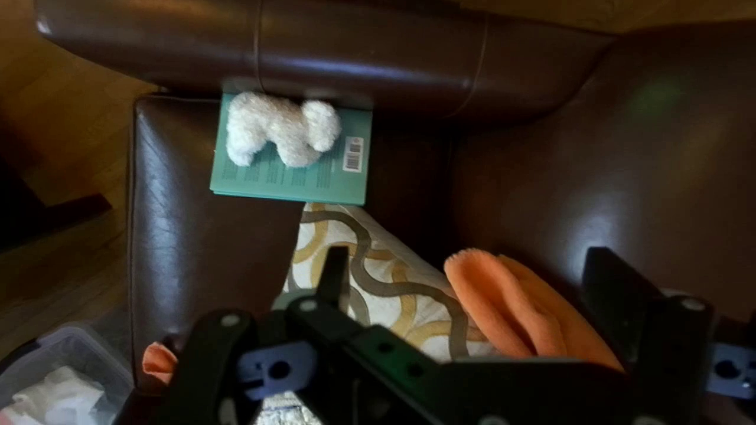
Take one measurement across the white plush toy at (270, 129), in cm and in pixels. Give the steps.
Physical size ~ 16.7 cm
Endpoints: (227, 129), (340, 130)
Size in the image = sqrt((340 - 227)**2 + (130 - 129)**2) = 113 px
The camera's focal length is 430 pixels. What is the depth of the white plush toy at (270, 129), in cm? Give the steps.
Depth = focal length * physical size / size in the image = 430 * 16.7 / 113 = 63.5 cm
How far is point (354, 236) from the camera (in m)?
0.643
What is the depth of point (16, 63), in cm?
101.6
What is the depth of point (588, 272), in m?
0.156
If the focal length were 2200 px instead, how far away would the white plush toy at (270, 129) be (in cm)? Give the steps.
Depth = focal length * physical size / size in the image = 2200 * 16.7 / 113 = 325.1 cm
